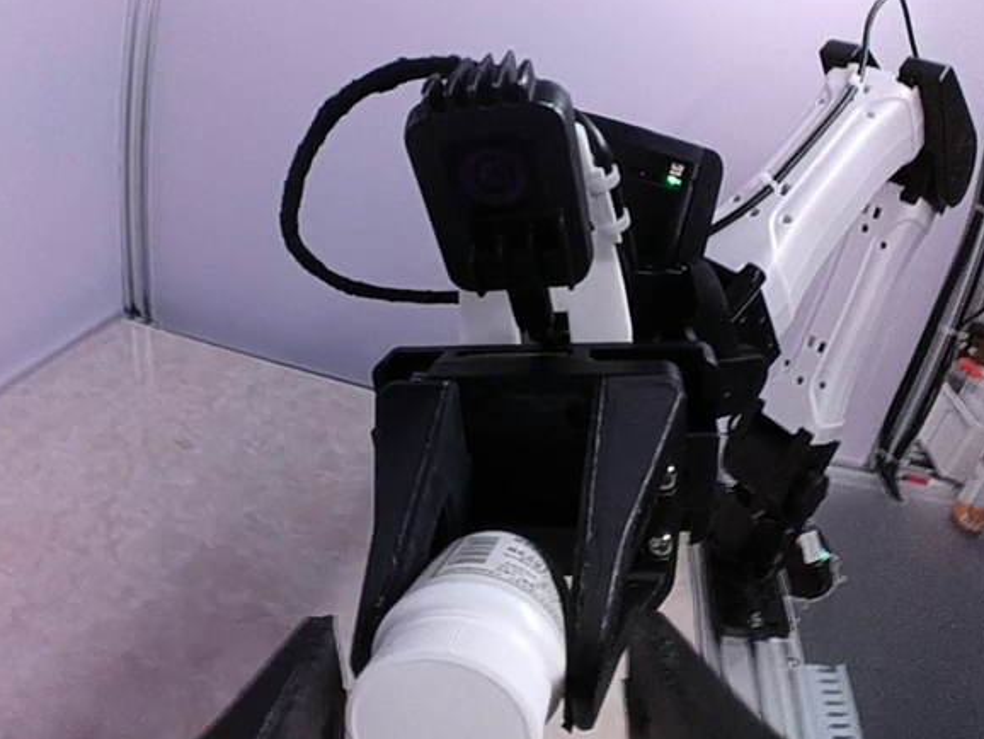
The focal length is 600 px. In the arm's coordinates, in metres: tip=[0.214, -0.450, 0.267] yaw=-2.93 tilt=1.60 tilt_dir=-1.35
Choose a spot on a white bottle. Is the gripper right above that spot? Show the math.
White bottle: pixel (465, 671)
Where the gripper would land: (484, 642)
Gap right in the picture: about -0.005 m
Gap up in the picture: about -0.017 m
Picture right, in the arm's axes = (cos(yaw), sin(yaw)) = (cos(-2.93), sin(-2.93)) = (-0.978, -0.210)
Picture up, in the arm's axes = (-sin(yaw), cos(yaw)) = (0.210, -0.978)
Move = gap right * picture right + gap up * picture up = -0.005 * (-0.978, -0.210) + (-0.017) * (0.210, -0.978) = (0.001, 0.018) m
Target = tip + move = (0.214, -0.450) + (0.001, 0.018) = (0.215, -0.432) m
Distance to move = sqrt(0.001^2 + 0.018^2) = 0.018 m
Lined up (within 0.02 m)? 0.018 < 0.02, so yes
